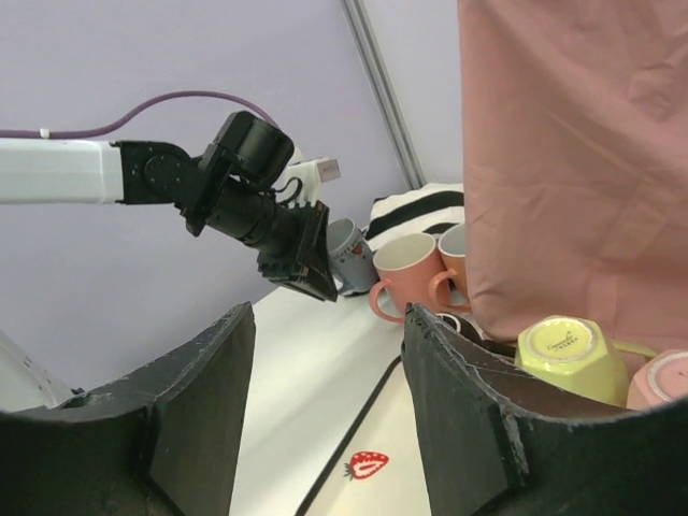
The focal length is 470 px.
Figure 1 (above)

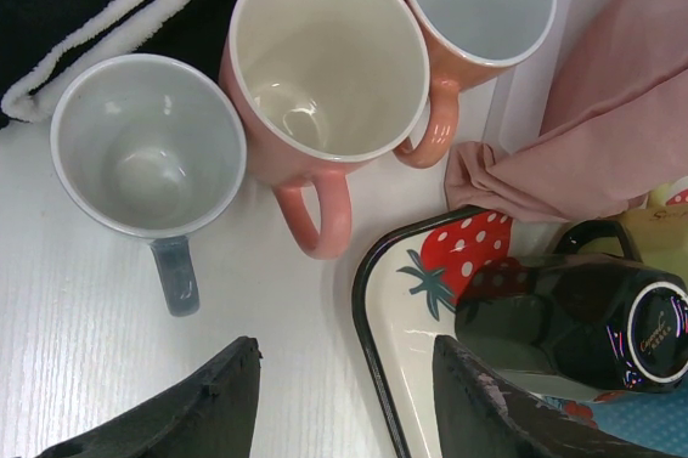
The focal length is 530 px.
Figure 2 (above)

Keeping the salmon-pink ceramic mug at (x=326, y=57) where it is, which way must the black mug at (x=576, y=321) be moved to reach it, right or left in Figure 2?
Left
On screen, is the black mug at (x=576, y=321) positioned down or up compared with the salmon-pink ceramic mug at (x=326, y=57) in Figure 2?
Down
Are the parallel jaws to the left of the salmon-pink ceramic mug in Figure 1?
Yes
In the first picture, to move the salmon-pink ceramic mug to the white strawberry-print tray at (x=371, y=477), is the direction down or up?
Down
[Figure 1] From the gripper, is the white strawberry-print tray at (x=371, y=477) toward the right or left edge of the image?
Right
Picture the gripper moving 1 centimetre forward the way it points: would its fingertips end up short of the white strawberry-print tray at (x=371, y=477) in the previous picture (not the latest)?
Yes
